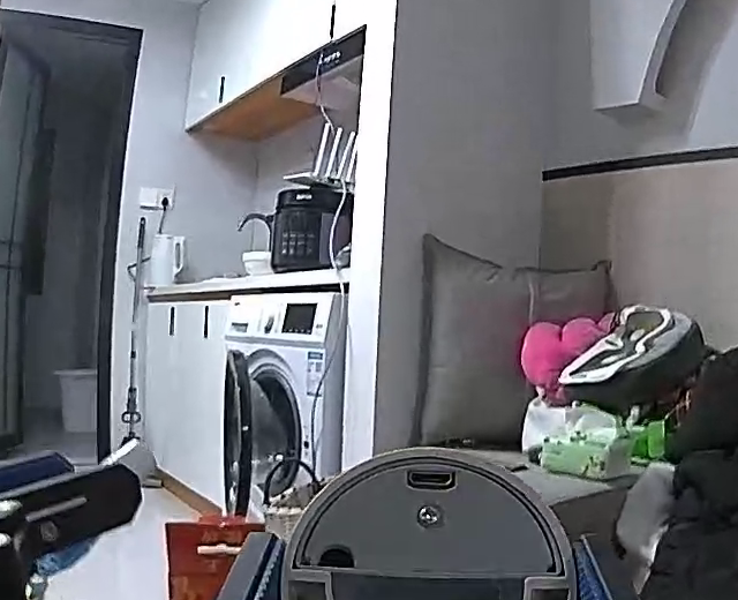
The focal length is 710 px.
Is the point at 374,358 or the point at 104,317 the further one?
the point at 104,317

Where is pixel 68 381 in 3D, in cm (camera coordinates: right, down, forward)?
(-153.3, 37.9, 336.0)

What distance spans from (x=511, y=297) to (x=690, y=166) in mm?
543

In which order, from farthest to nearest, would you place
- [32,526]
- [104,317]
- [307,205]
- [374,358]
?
[104,317], [307,205], [374,358], [32,526]

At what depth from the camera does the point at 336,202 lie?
2.065 metres

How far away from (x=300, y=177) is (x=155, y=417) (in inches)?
57.17

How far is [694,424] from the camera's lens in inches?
43.29

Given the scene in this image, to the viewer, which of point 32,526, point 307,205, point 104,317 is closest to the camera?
point 32,526

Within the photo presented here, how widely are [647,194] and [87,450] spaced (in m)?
2.843

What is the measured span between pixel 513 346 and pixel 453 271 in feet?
0.734

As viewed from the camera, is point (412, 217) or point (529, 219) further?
point (529, 219)

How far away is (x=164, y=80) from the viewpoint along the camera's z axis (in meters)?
3.310

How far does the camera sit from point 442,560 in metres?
0.109

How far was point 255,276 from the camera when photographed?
7.371 ft

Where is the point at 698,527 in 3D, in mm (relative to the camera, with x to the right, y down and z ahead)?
(472, 321, 901)

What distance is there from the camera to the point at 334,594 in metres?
0.107

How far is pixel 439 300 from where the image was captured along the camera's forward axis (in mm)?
1627

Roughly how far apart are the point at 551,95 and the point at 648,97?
0.362 metres

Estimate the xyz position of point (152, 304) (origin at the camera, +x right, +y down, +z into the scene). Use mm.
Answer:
(-986, 4, 3134)

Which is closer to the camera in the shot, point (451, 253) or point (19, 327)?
point (451, 253)

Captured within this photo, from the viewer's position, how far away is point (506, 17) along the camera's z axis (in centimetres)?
184.7

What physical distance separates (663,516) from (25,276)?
10.501ft

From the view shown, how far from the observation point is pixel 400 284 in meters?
1.646
